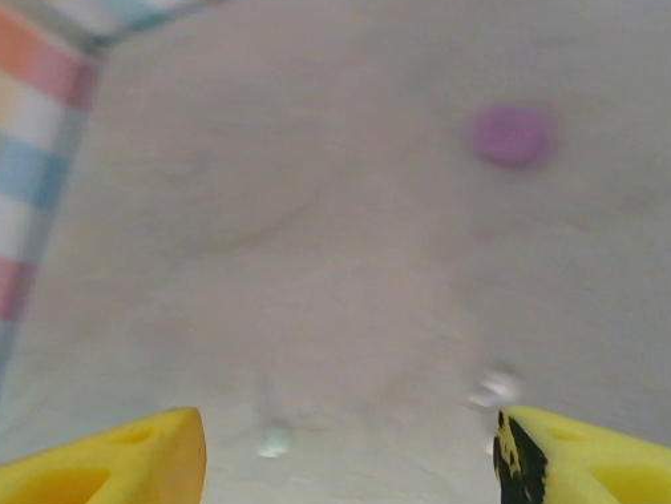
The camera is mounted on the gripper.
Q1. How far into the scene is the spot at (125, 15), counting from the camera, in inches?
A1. 32 inches

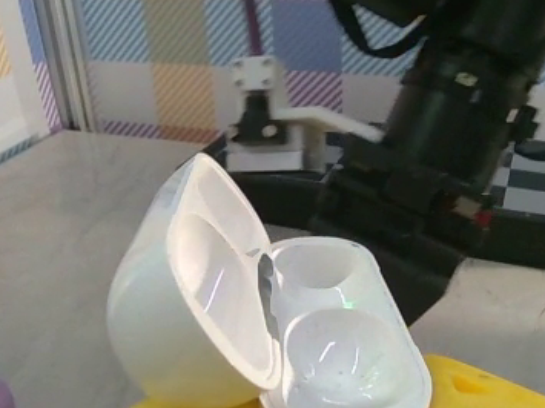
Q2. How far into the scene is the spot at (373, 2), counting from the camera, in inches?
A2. 10 inches

